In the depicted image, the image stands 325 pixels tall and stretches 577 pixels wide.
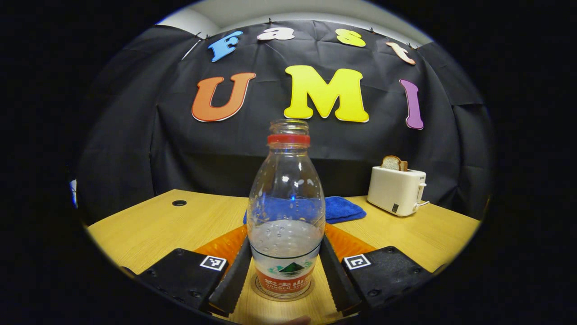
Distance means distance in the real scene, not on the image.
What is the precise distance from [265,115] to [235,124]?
120mm

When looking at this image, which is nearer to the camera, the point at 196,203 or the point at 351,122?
the point at 196,203

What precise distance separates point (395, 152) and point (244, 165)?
0.623 meters

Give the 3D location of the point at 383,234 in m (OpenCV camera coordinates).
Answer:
(0.226, 0.188, 0.241)

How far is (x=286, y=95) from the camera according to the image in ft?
1.606

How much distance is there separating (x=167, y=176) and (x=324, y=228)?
2.419 feet

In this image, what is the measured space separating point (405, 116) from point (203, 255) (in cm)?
76.5

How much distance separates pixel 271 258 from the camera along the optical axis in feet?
0.248

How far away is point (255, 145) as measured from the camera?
19.33 inches

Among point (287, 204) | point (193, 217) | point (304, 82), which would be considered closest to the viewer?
point (287, 204)

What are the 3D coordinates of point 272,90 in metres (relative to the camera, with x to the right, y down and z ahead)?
(-0.060, -0.331, 0.493)

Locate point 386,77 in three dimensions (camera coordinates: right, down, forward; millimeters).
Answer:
(482, -478, 445)

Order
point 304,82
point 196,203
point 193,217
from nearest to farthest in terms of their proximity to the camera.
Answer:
1. point 193,217
2. point 196,203
3. point 304,82

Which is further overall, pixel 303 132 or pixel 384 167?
pixel 384 167

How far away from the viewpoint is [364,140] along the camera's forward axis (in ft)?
1.588

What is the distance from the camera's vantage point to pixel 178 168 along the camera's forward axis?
1.696ft

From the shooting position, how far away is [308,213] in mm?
82

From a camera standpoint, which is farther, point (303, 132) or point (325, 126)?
point (325, 126)

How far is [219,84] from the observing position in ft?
1.639

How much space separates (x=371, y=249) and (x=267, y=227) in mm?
75

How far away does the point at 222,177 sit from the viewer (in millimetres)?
511

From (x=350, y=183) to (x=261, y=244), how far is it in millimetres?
506

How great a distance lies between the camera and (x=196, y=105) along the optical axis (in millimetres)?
490
